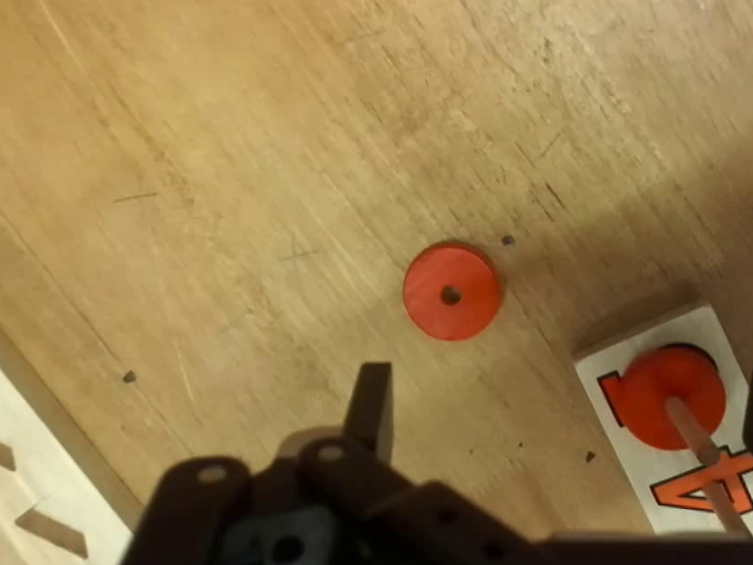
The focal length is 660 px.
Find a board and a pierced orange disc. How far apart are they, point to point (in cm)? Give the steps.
Board: pixel (667, 475), depth ≈ 25.1 cm
Pierced orange disc: pixel (450, 279), depth ≈ 24.6 cm
Offset across the image ≈ 11.1 cm
Depth offset = 25.1 - 24.6 = 0.5 cm
Total distance = √(offset across the image² + depth offset²) = √(11.1² + 0.5²) = 11.1 cm
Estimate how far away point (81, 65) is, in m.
0.26
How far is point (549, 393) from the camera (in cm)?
26.1
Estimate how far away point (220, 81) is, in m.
0.25
